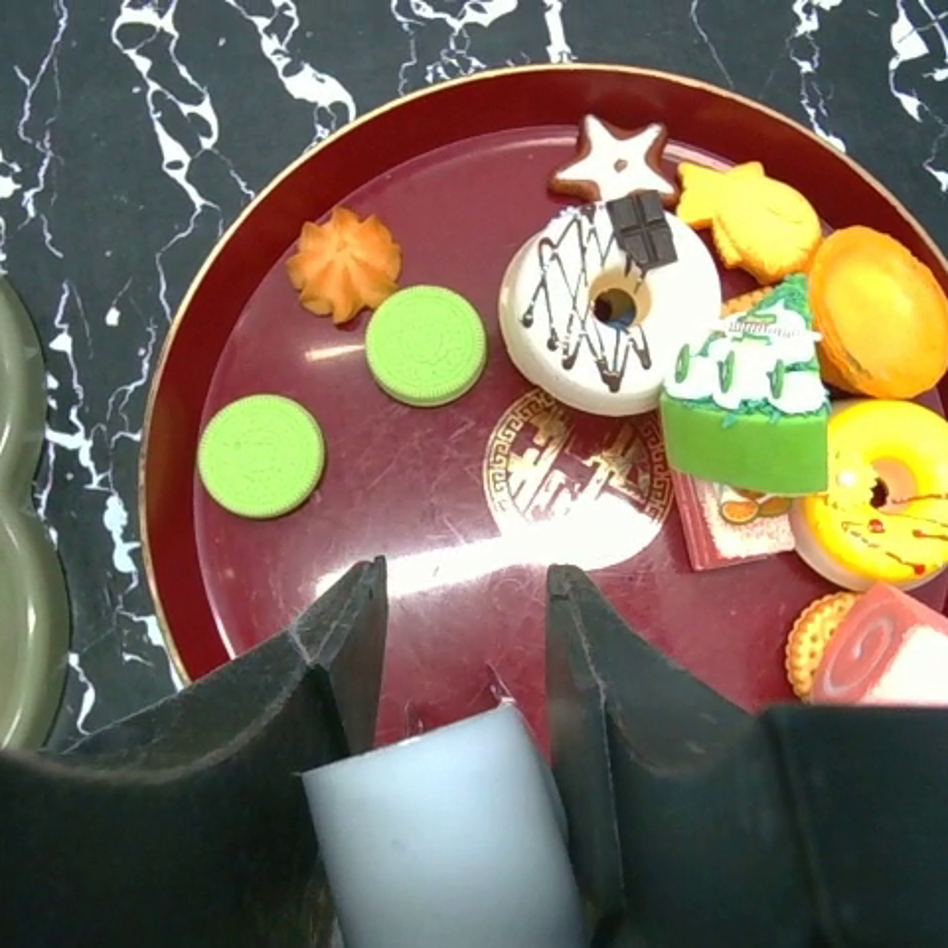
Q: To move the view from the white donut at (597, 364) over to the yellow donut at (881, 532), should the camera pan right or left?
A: right
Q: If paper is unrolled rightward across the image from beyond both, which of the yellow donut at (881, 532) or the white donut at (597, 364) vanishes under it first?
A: the white donut
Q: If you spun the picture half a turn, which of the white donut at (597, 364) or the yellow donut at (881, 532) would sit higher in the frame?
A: the yellow donut
